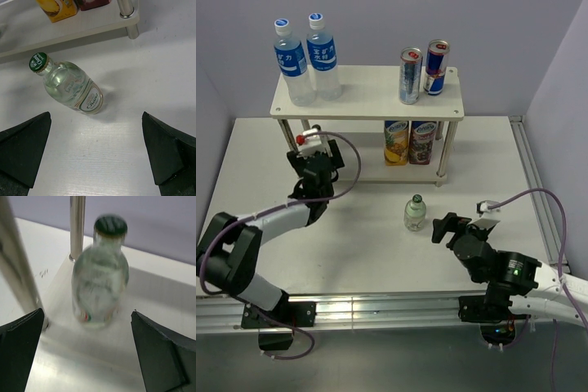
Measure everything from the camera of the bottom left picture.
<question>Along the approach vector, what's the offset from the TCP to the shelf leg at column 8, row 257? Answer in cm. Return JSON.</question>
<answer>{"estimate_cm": 1}</answer>
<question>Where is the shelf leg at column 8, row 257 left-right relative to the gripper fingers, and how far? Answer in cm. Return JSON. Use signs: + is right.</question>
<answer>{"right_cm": -6}</answer>
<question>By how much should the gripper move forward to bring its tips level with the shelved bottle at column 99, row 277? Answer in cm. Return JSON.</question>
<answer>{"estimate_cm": 3}</answer>
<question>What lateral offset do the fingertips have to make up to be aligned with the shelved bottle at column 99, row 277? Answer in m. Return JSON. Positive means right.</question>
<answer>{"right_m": 0.01}</answer>
